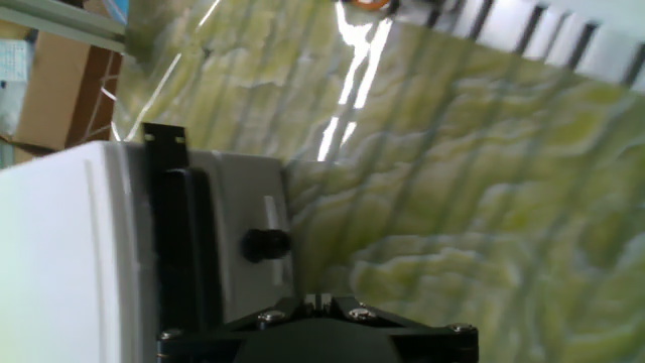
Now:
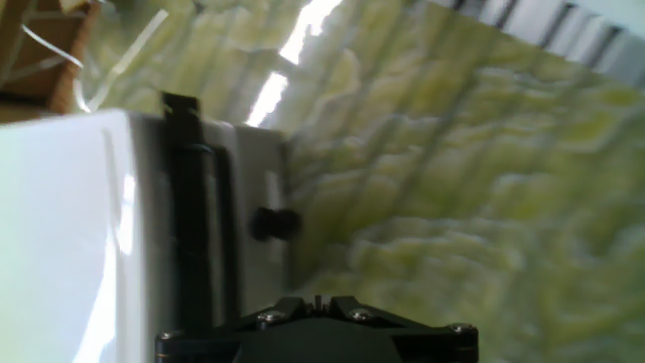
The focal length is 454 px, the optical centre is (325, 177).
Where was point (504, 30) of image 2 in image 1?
[478, 41]
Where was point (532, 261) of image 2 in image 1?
[529, 275]
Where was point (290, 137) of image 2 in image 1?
[288, 163]
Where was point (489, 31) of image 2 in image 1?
[463, 44]
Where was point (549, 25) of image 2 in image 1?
[524, 30]
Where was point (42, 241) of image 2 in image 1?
[41, 263]
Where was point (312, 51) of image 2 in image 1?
[303, 81]
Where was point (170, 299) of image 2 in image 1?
[144, 313]
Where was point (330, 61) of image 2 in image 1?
[319, 88]
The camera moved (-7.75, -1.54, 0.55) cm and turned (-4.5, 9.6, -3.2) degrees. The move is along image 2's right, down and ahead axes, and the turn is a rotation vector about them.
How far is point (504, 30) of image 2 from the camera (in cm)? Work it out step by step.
Same point in image 1: (478, 41)
Lens distortion: small
With the camera's turn undone = (478, 41) rotated by (4.5, -9.6, 3.2) degrees = (408, 14)
Parallax in x = 408 - 504 = -96 px
Pixels from centre = 408 - 325 = 83 px
Depth = (focal length · move right - pixels from centre · move ahead) / parallax = (454 · (-7.75) - 83 · 0.55) / (-96) = (-3518.5 - 45.65) / (-96) = -3564.15 / (-96) = 37.1 cm
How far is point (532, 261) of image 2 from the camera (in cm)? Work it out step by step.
Same point in image 1: (529, 275)
Lens distortion: small
With the camera's turn undone = (529, 275) rotated by (4.5, -9.6, 3.2) degrees = (437, 242)
Parallax in x = 437 - 532 = -95 px
Pixels from centre = 437 - 325 = 112 px
Depth = (focal length · move right - pixels from centre · move ahead) / parallax = (454 · (-7.75) - 112 · 0.55) / (-95) = (-3518.5 - 61.6) / (-95) = -3580.1 / (-95) = 37.7 cm
